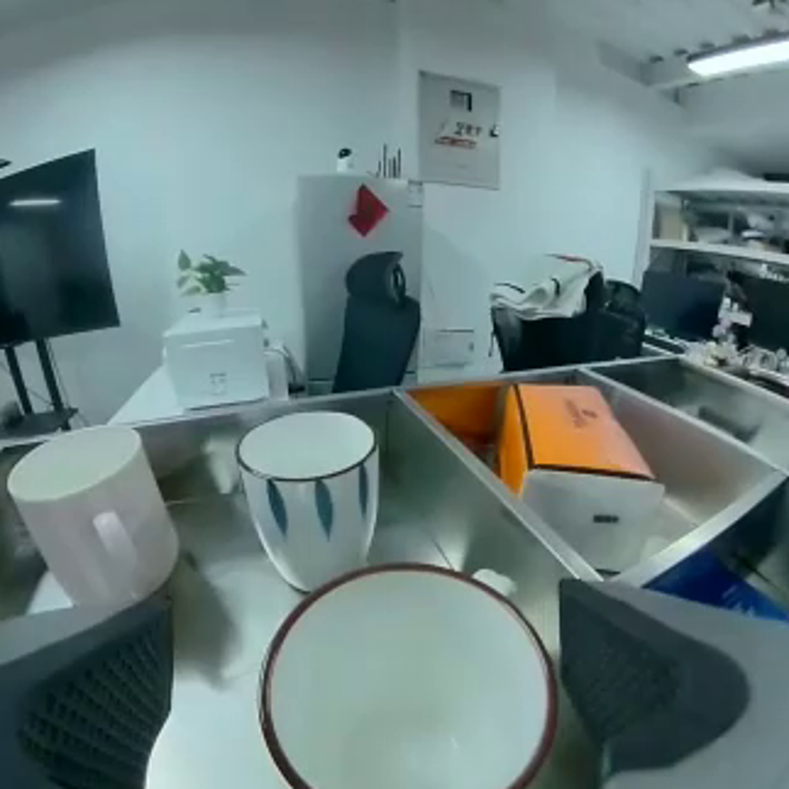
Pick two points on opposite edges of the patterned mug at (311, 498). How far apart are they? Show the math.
Physical size ≈ 6.9 cm
Edge pixels: (251, 514), (376, 482)
Apparent size = √((376 - 251)² + (514 - 482)²) = 129 px
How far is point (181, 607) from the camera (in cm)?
19.6
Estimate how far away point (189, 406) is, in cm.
108.3
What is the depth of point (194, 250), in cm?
165.2
